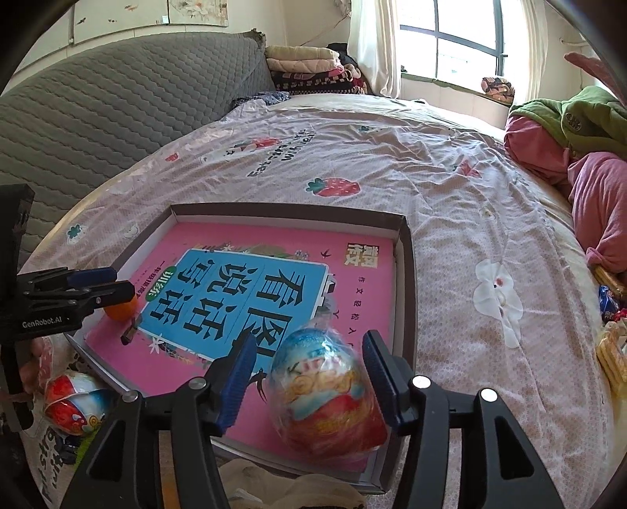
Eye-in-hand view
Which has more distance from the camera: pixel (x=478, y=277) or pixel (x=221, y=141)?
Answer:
Pixel (x=221, y=141)
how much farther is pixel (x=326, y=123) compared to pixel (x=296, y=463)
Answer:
About 43.6 centimetres
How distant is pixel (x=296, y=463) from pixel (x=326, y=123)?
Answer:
About 67.0 centimetres
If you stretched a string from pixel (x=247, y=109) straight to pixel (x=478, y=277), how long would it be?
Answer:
About 93.2 centimetres
